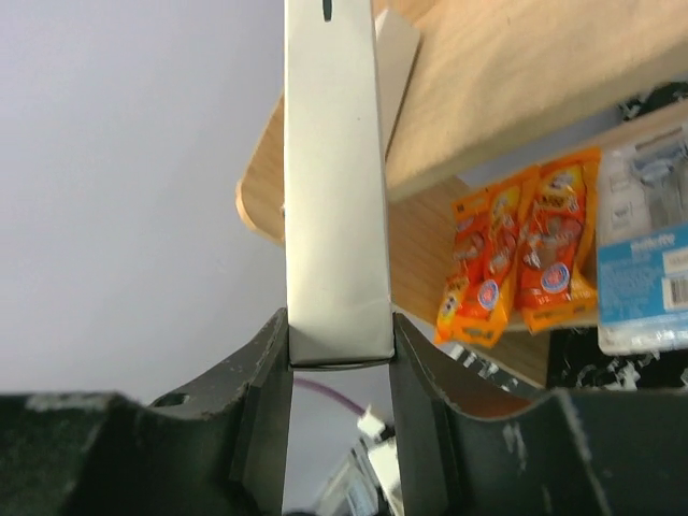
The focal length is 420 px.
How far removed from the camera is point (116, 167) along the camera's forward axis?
517 mm

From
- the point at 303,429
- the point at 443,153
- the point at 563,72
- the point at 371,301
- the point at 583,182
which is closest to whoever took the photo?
the point at 371,301

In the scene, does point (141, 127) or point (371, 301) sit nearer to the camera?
point (371, 301)

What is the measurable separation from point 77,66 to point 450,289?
0.482 meters

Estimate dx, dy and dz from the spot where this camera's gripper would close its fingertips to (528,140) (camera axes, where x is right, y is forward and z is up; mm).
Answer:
(86, 47, 77)

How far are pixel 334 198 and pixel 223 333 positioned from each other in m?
0.558

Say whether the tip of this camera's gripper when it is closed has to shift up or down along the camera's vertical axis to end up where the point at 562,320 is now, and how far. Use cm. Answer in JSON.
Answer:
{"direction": "down", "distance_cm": 2.8}

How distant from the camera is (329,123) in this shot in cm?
14.3

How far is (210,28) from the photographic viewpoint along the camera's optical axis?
0.491m

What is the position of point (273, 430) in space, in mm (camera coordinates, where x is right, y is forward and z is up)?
(-17, 94, -38)

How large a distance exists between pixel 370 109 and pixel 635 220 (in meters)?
0.304

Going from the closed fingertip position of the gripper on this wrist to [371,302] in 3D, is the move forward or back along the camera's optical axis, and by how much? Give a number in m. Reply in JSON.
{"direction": "back", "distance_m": 0.019}

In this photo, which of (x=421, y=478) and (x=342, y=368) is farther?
(x=342, y=368)

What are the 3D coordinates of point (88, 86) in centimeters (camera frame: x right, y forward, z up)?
(-29.7, 47.7, 20.2)

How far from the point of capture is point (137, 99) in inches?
19.51

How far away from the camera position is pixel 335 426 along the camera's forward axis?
78.8 centimetres

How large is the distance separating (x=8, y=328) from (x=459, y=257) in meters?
0.584

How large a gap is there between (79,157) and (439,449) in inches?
22.53

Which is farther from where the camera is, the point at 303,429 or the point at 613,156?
the point at 303,429

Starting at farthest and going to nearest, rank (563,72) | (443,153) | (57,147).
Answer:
(57,147) > (443,153) > (563,72)

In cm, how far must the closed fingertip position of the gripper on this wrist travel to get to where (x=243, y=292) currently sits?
50.7

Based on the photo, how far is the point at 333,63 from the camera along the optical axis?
5.82 inches

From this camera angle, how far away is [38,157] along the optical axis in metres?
0.488

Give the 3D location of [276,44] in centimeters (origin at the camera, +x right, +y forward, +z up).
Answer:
(-8.9, 52.0, 27.1)

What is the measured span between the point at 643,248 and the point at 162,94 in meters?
0.519

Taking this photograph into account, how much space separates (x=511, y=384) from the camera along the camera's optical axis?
0.612 m

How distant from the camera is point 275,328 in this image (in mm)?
117
